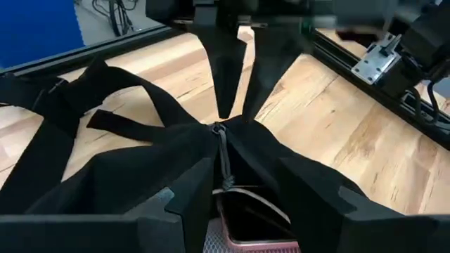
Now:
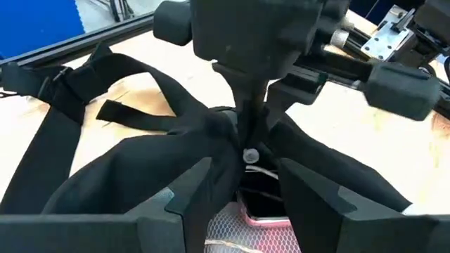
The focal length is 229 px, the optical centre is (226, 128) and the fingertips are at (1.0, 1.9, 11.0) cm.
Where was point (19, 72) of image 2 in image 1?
[14, 84]
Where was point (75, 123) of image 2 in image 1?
[68, 135]
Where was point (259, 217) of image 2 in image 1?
[240, 241]
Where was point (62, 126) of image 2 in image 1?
[55, 139]
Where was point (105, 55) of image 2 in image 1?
[101, 68]
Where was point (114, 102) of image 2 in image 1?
[106, 111]
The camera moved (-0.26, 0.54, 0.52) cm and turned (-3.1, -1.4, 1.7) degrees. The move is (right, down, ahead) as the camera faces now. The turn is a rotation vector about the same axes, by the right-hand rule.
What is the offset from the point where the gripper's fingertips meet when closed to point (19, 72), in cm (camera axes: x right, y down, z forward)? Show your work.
In image 1: (14, 84)
Lens distortion: small
Without the rotation = (14, 84) rotated by (3.1, 1.4, -1.7) degrees = (21, 78)
Parallax in y = 78 − 72 = 6 px, too small to triangulate
Estimated depth ≈ 22.5 cm
Right of the camera ≈ -20.7 cm
Down from the camera ≈ -5.6 cm
Offset = (right, down, depth) − fingertips = (-20.7, -5.6, 22.5) − (1.0, 1.9, 11.0) = (-21.7, -7.5, 11.5) cm
Between the fingers? no
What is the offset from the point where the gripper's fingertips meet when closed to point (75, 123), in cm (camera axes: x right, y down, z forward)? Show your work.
In image 1: (68, 135)
Lens distortion: small
Without the rotation = (68, 135) rotated by (3.1, 1.4, -1.7) degrees = (76, 127)
Parallax in y = 127 − 123 = 4 px, too small to triangulate
Estimated depth ≈ 26.2 cm
Right of the camera ≈ -17.6 cm
Down from the camera ≈ -0.6 cm
Offset = (right, down, depth) − fingertips = (-17.6, -0.6, 26.2) − (1.0, 1.9, 11.0) = (-18.6, -2.5, 15.2) cm
Between the fingers? no
